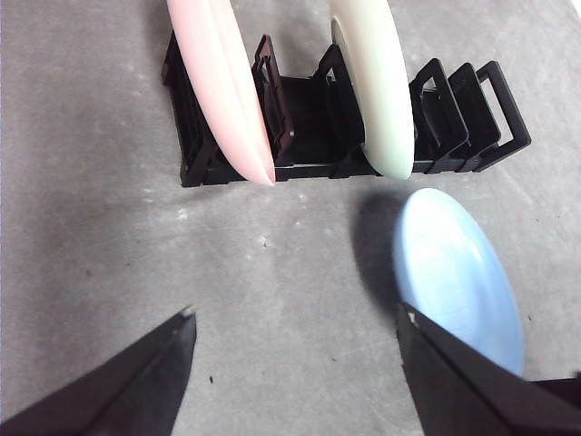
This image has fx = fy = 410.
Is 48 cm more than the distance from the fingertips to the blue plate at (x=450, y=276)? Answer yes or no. yes
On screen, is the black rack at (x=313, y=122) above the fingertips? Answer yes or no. yes
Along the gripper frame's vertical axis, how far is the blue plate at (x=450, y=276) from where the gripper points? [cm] 15.4 cm down
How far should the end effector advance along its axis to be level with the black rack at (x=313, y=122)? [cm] 35.9 cm
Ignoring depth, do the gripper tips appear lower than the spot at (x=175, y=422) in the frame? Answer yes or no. no
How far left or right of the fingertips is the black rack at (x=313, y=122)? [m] 0.017 m right
